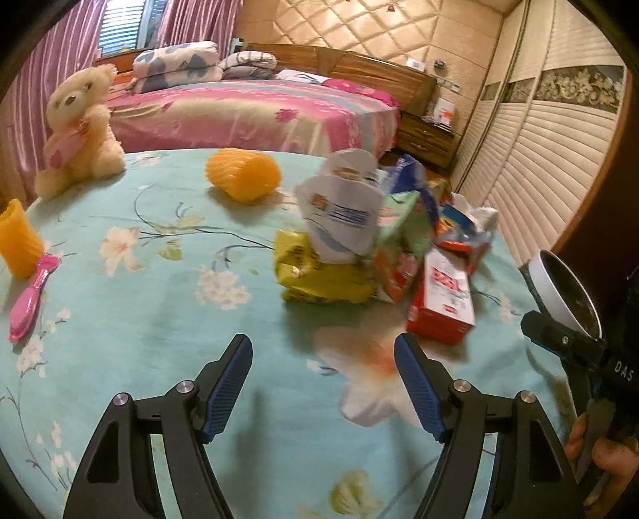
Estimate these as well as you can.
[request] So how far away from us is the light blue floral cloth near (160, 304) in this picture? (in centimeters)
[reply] about 16.4 cm
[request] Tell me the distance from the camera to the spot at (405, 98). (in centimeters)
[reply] about 178.5 cm
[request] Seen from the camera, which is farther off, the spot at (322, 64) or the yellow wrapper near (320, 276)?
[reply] the spot at (322, 64)
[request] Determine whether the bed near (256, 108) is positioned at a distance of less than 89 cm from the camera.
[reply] yes
